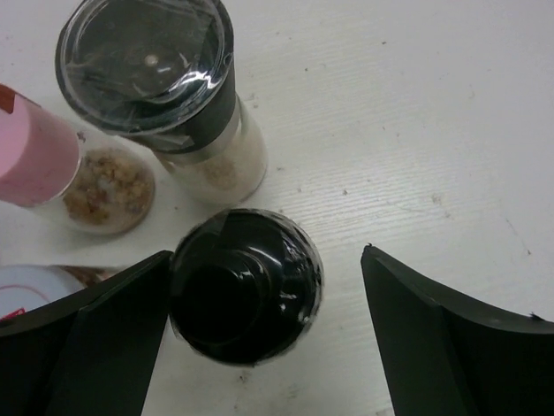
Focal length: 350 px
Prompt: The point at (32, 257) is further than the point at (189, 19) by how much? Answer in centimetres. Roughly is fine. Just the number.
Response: 12

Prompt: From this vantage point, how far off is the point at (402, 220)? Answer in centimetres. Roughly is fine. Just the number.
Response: 23

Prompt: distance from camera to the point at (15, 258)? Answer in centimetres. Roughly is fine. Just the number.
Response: 24

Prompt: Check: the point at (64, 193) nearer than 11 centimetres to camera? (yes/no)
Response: No

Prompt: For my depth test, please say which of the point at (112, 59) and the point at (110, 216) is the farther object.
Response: point at (110, 216)

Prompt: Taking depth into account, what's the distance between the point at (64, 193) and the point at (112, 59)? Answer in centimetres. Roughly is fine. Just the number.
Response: 8

